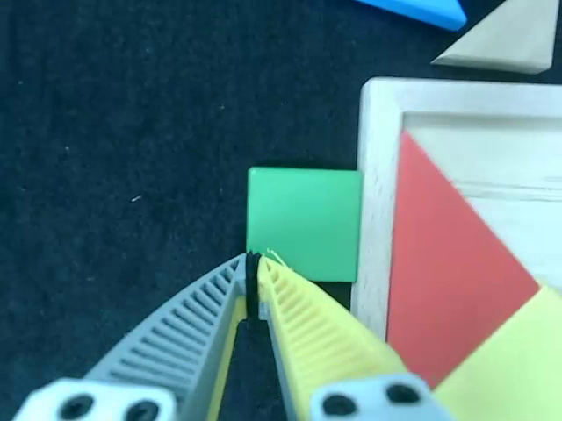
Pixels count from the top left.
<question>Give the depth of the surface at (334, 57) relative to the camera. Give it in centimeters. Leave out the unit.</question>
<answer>12.5</answer>
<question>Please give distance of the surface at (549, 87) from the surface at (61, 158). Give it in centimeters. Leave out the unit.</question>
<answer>15.4</answer>
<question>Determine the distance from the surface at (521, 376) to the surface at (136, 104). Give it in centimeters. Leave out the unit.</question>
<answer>15.2</answer>
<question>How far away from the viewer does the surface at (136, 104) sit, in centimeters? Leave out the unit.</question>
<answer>12.6</answer>
